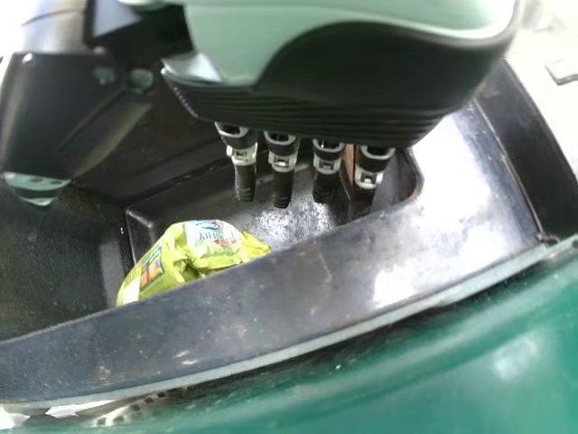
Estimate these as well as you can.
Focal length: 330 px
1. distance camera pixel (x=14, y=215)
(in centimeters) Roughly is fine. Spell it out.
Twenty-five centimetres
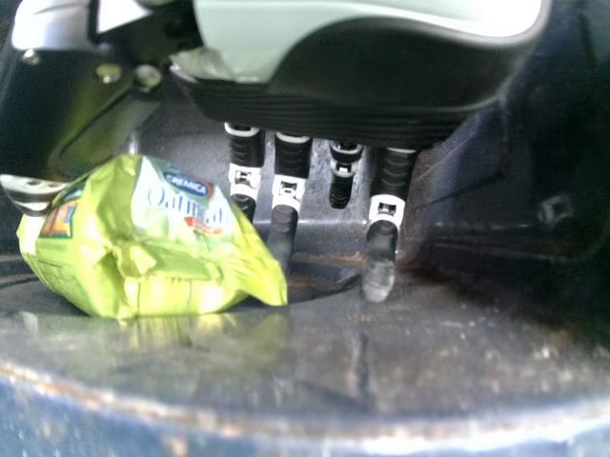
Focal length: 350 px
2. distance camera pixel (x=351, y=221)
(in centimeters) Roughly is fine. Spell it out.
Thirty-four centimetres
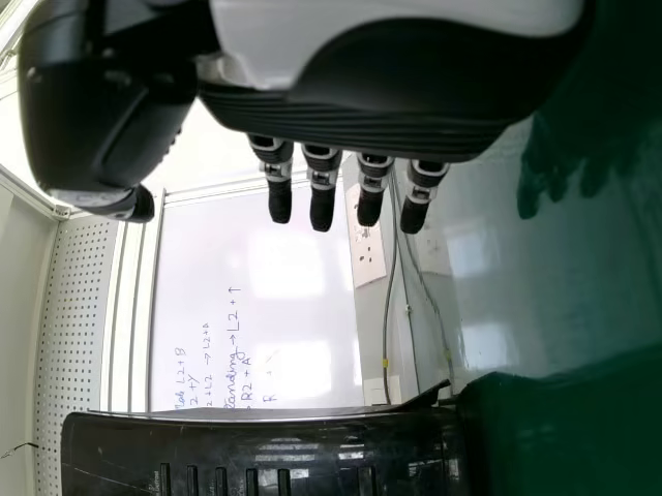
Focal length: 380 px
3. distance camera pixel (x=140, y=431)
(in centimeters) Roughly is fine. Spell it out.
Eighteen centimetres
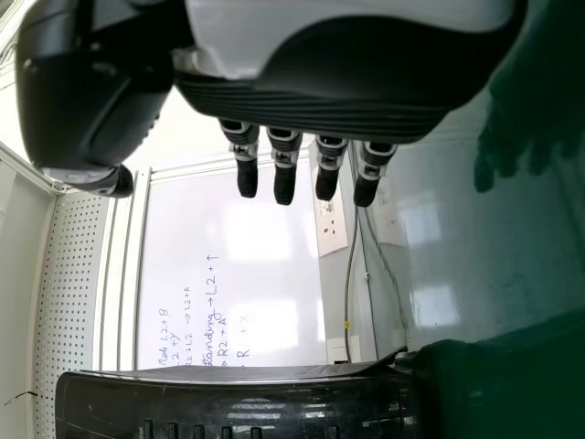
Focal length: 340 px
4. distance camera pixel (x=290, y=405)
(in centimeters) Roughly is fine. Spell it out.
Seventeen centimetres
